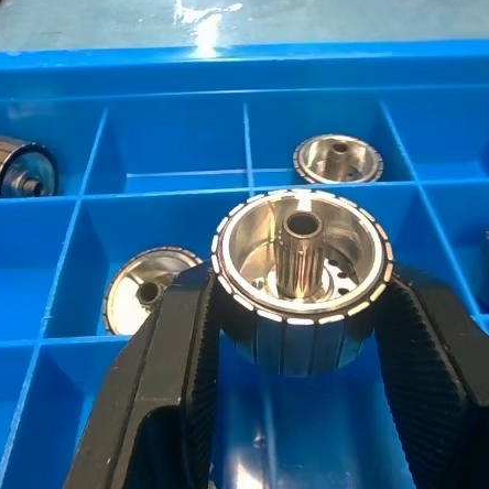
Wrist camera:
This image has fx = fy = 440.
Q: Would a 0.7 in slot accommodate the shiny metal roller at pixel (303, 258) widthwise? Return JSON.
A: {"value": false}
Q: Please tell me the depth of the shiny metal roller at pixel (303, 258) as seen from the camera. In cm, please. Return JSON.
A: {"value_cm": 8.5}
